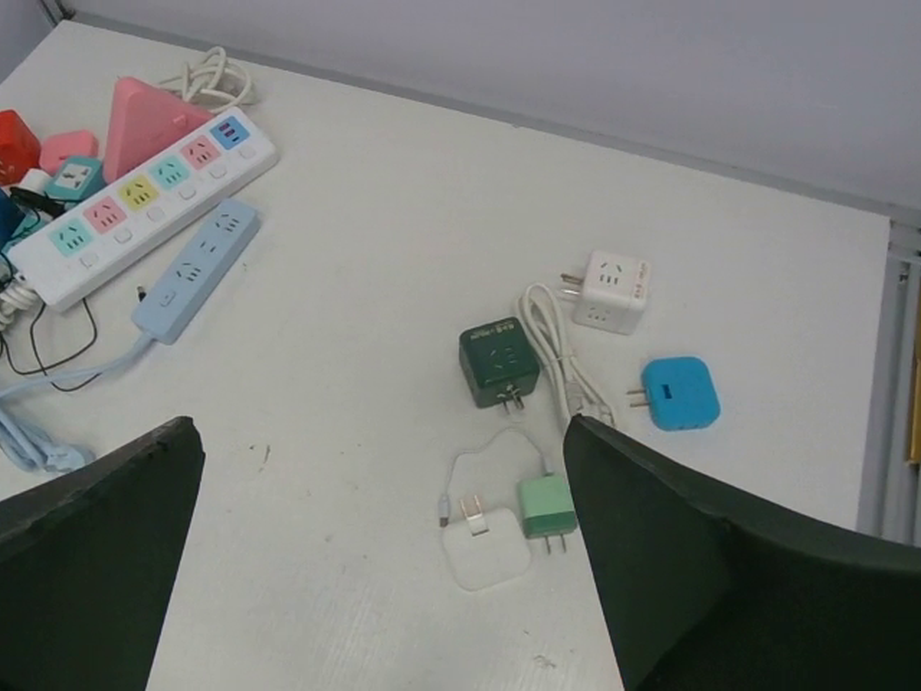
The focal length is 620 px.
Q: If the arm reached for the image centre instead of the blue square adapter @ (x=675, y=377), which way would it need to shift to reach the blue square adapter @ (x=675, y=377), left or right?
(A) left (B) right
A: B
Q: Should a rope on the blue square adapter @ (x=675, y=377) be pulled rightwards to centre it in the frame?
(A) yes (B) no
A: B
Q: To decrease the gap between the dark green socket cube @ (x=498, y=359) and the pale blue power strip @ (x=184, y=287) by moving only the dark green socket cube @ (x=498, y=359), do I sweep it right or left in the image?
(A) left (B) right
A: A
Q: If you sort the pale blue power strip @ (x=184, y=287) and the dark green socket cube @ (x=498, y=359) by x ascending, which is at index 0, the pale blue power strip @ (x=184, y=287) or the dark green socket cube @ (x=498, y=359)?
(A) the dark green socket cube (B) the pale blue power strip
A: B
